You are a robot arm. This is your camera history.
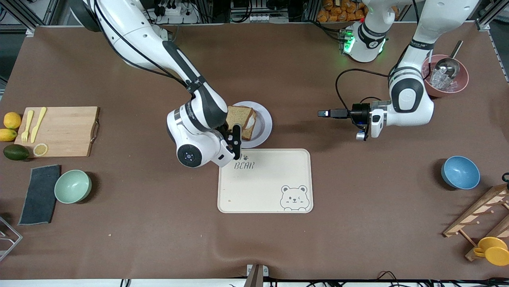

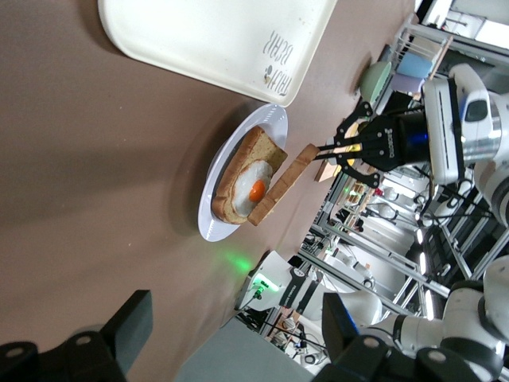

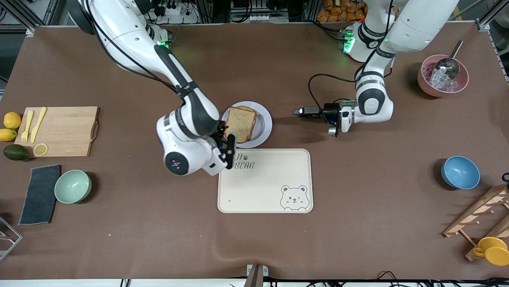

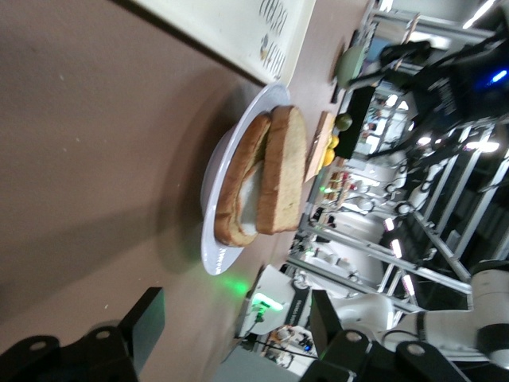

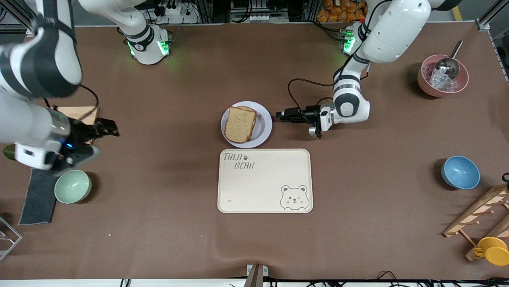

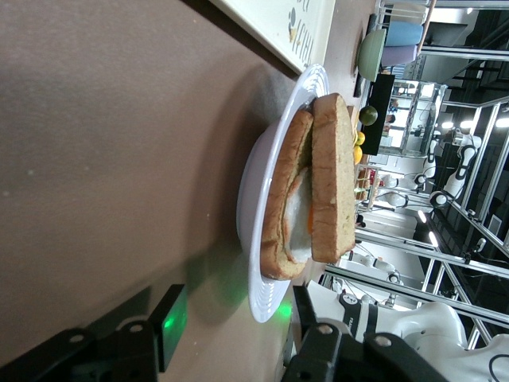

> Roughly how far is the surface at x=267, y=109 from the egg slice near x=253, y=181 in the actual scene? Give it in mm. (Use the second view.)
About 103 mm apart.
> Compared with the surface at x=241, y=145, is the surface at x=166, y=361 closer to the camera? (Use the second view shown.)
no
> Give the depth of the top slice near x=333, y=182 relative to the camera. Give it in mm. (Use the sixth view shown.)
That's 237 mm.
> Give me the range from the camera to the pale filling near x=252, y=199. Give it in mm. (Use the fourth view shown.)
Somewhere near 339 mm.
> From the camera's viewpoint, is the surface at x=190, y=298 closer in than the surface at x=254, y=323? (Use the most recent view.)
yes
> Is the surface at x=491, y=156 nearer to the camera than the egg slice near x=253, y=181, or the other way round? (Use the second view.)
The surface at x=491, y=156.
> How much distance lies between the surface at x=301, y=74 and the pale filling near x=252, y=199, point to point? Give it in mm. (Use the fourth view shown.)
287 mm or so.
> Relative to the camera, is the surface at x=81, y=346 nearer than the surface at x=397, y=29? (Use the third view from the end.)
yes
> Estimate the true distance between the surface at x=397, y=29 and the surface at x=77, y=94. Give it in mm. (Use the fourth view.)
1242 mm or so.
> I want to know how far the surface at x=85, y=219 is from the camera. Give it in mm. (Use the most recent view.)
I'd estimate 104 mm.
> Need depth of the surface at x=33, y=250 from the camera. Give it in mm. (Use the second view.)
That's 234 mm.
